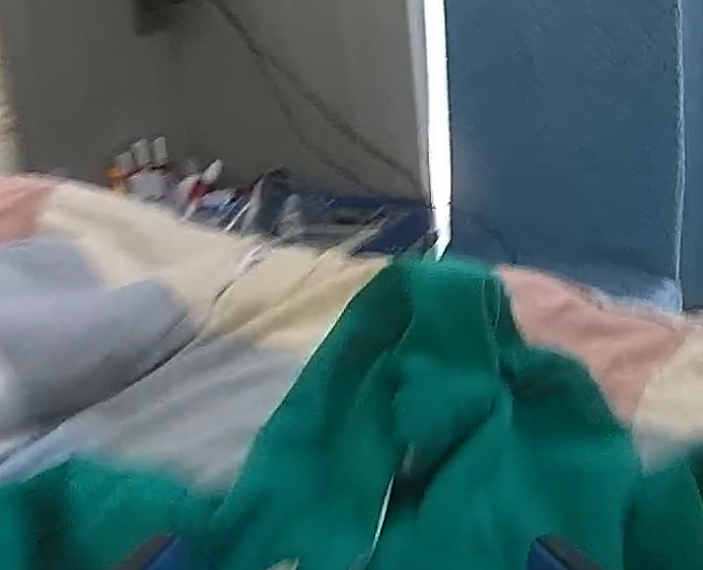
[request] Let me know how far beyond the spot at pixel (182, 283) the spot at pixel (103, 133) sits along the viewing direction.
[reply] Approx. 62.2 cm.
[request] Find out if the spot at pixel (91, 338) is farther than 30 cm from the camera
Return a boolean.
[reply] True
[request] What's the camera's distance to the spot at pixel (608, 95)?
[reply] Approx. 118.8 cm.
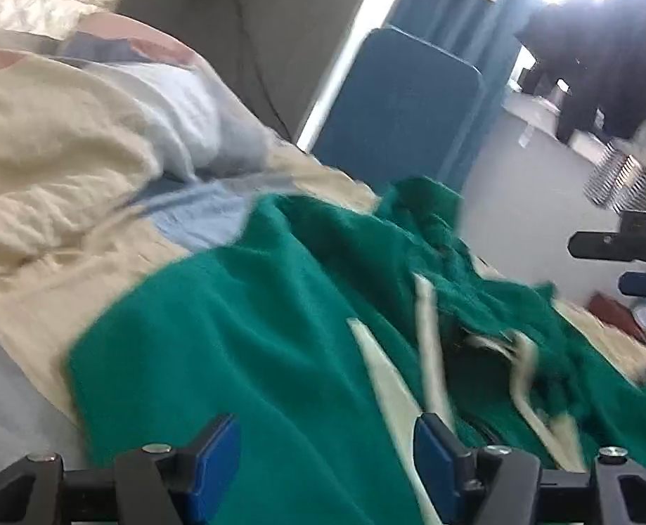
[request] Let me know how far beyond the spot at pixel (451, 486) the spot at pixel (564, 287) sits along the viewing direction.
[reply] Approx. 242.4 cm.
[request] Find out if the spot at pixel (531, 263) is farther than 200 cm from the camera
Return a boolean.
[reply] True
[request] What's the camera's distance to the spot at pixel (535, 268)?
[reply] Approx. 252.4 cm.
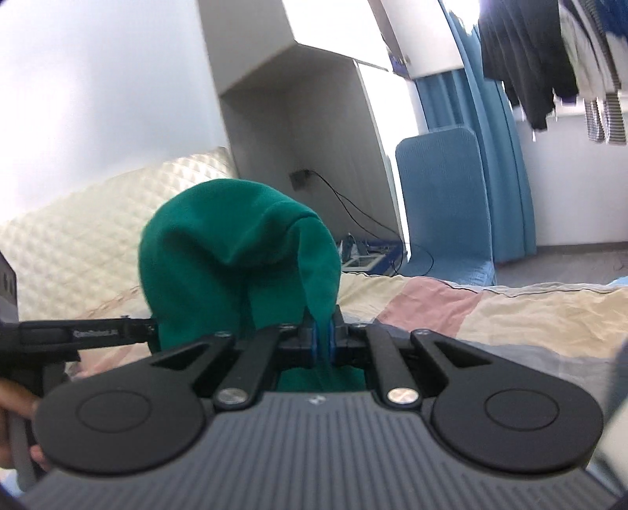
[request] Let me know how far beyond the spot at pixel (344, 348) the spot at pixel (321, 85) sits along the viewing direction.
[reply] Approx. 112.9 cm.
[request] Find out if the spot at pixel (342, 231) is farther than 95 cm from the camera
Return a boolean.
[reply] True
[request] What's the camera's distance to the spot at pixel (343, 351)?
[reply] Approx. 9.6 cm.
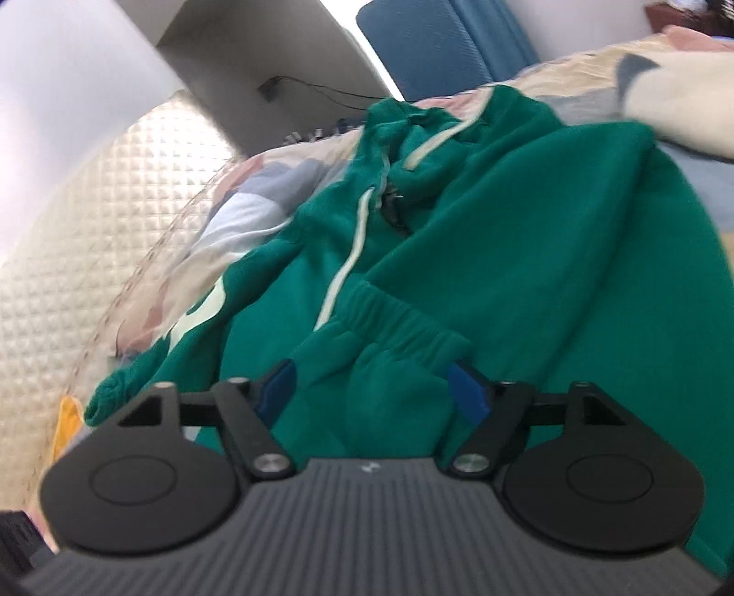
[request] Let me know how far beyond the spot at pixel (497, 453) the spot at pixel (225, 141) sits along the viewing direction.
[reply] Approx. 104.3 cm.
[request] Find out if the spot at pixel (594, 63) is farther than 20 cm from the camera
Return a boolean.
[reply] True
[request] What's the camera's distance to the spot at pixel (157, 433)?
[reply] Approx. 5.8 cm.
